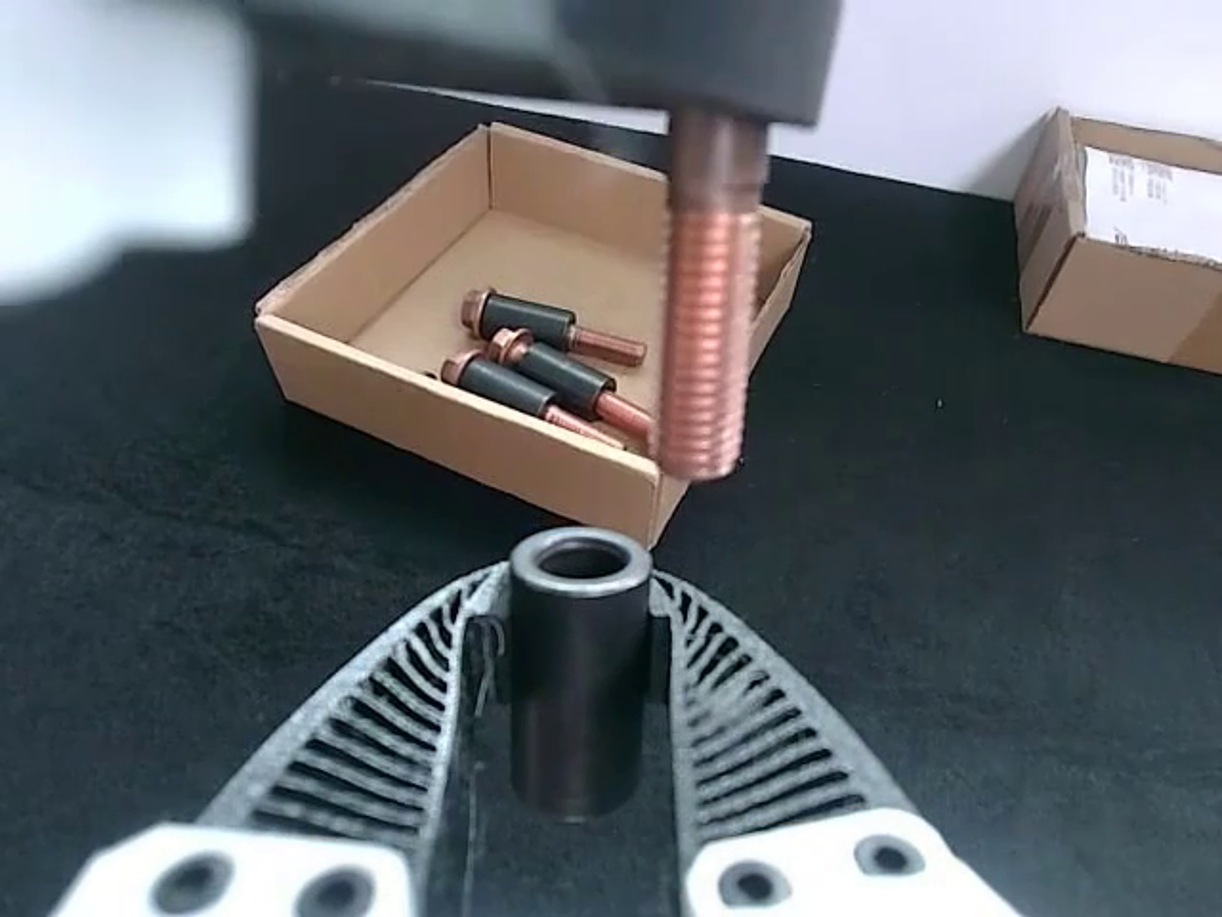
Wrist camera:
the black sleeve at (579, 671) width across = 19 mm
depth at the cardboard box at (459, 430) = 291 mm
the black sleeve at (579, 671) distance from lens = 116 mm
length estimate for the black sleeve at (579, 671) = 41 mm
